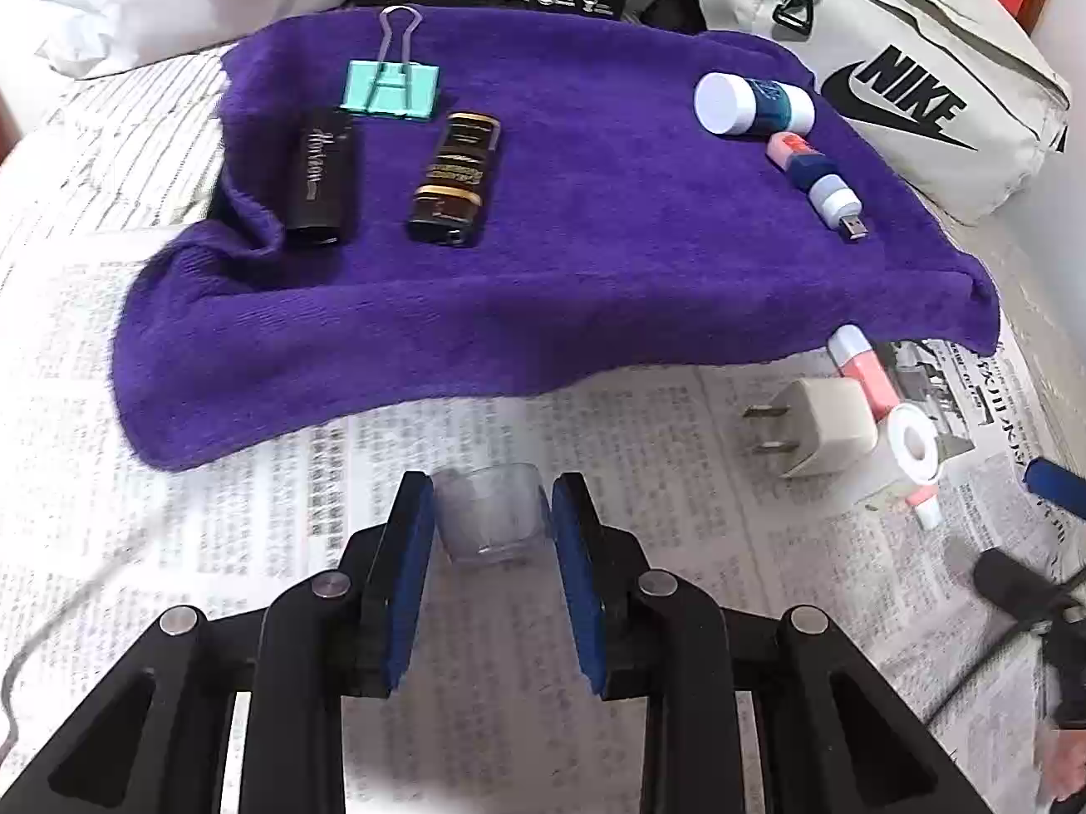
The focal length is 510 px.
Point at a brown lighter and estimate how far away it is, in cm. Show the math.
Location: (456, 179)
Edge pixels: (425, 172), (490, 185)
Size in the image = √((490 - 425)² + (185 - 172)²) = 66 px
Real size ≈ 2.5 cm
Depth = focal length × real size / size in the image = 510 × 2.5 / 66 = 19.3 cm
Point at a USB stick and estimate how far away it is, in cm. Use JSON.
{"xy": [818, 184], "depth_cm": 21.2}
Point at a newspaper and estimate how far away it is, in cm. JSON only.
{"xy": [332, 528], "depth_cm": 12.1}
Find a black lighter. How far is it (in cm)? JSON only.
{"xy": [326, 175], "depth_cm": 17.1}
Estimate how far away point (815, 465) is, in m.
0.132
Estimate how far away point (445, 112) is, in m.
0.220
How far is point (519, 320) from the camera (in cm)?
12.6
